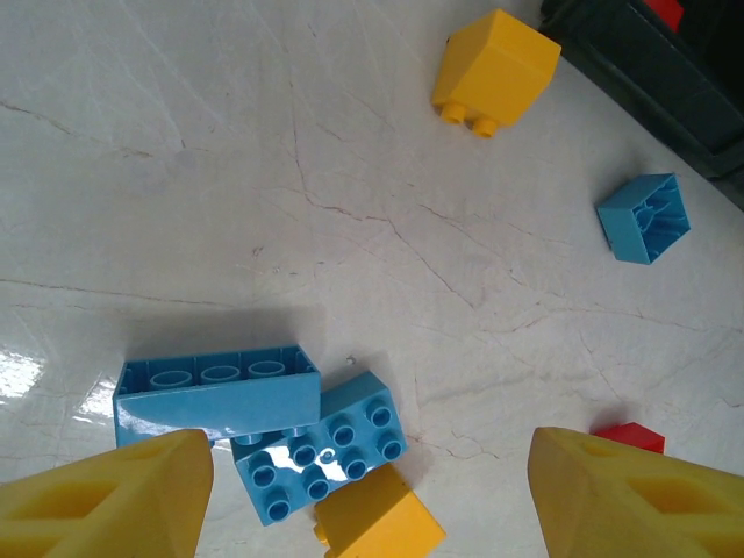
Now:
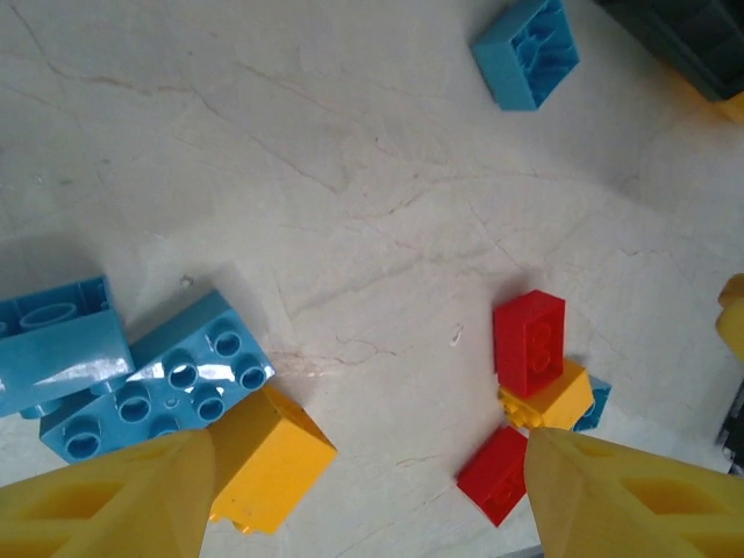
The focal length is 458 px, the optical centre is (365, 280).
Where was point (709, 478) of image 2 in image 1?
on the gripper
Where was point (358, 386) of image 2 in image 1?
[461, 481]
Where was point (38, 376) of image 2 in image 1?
[256, 413]
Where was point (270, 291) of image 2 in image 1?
[408, 380]
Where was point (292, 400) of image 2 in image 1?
[405, 480]
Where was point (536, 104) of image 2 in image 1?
[650, 259]
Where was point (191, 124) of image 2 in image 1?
[382, 244]
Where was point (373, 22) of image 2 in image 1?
[522, 184]
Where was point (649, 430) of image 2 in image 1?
out of view
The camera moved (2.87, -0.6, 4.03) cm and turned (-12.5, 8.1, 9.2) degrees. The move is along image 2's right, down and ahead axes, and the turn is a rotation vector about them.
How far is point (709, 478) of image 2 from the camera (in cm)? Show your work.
Same point in image 1: it moves with the camera, so can't triangulate
Estimated depth ≈ 6.7 cm
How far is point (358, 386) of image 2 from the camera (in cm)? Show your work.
Same point in image 1: (461, 481)
Lens distortion: small
Without the rotation = (461, 481) rotated by (12.5, -8.1, -9.2) degrees = (412, 357)
Shift in x = 412 - 358 = 54 px
Pixels from centre = 412 - 365 = 47 px
Depth = (focal length * move right - pixels from centre * move ahead) / shift = (458 * 2.87 - 47 * 4.03) / 54 = (1314.46 - 189.41) / 54 = 1125.05 / 54 = 20.8 cm
